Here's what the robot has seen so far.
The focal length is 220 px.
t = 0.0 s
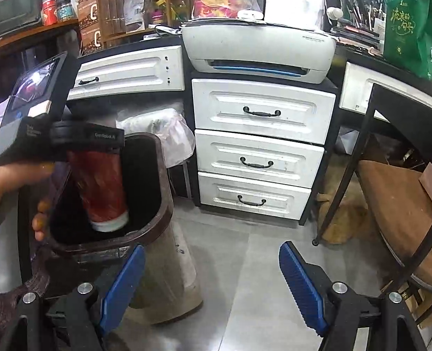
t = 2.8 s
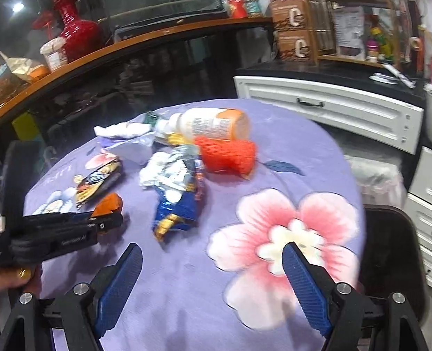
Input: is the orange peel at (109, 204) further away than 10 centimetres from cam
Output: yes
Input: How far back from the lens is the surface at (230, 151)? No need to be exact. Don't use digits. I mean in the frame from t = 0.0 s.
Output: seventy-one centimetres
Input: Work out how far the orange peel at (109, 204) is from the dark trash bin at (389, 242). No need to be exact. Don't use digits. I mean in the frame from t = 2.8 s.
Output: fifty-seven centimetres
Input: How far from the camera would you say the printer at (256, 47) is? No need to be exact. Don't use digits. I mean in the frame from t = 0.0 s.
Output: forty-six centimetres
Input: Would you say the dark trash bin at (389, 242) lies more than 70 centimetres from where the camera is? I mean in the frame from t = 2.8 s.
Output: no
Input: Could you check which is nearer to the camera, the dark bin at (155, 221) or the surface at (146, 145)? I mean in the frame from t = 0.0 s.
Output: the dark bin at (155, 221)
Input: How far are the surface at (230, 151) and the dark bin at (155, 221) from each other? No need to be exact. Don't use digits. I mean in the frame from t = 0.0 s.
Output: forty-nine centimetres
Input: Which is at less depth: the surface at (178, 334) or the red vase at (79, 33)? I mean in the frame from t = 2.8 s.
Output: the surface at (178, 334)
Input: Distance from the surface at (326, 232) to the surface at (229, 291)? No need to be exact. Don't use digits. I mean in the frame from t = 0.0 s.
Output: forty-four centimetres
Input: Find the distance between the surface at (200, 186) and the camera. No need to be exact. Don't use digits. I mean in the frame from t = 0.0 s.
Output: eighty-five centimetres
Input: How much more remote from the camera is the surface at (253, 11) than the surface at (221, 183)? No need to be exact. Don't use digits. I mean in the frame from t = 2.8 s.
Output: fifty-six centimetres
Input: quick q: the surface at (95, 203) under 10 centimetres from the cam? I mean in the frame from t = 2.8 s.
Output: no
